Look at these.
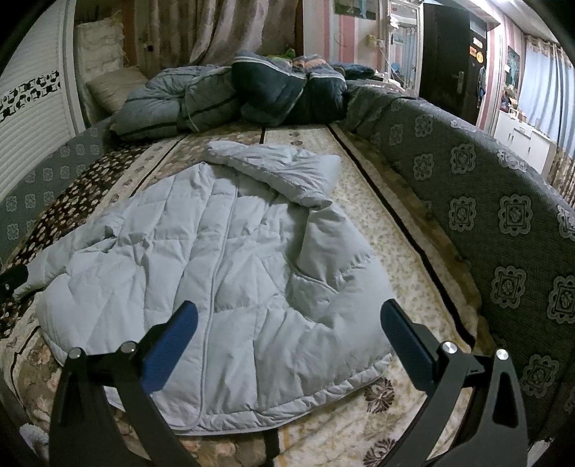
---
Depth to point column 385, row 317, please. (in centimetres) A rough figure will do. 10 cm
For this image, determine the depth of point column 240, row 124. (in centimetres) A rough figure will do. 102 cm
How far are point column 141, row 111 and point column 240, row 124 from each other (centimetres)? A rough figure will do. 62 cm
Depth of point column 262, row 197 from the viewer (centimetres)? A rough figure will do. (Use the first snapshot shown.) 47 cm
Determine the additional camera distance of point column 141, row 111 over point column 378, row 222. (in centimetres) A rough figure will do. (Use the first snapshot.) 46 cm
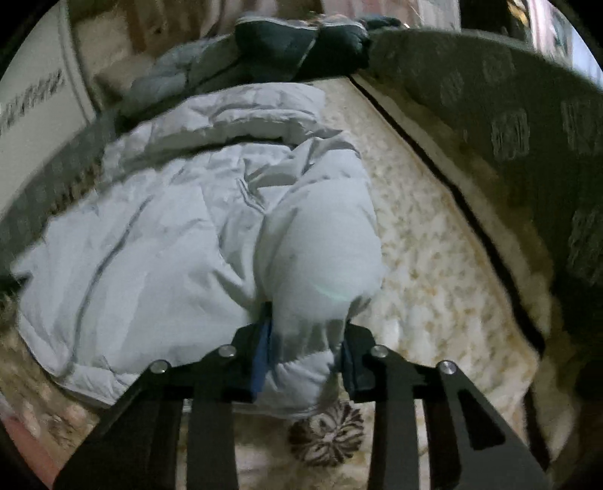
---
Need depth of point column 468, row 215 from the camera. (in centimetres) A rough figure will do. 20 cm
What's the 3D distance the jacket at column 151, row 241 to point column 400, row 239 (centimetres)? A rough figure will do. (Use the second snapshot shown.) 23 cm
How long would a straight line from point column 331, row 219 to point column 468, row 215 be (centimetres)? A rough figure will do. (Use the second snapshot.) 18 cm
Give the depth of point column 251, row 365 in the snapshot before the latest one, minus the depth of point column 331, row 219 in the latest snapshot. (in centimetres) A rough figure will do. 8 cm
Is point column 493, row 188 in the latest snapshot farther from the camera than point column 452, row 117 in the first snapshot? Nope
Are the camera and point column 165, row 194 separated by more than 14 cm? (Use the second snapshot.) Yep
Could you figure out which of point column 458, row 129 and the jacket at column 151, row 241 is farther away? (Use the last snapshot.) Point column 458, row 129
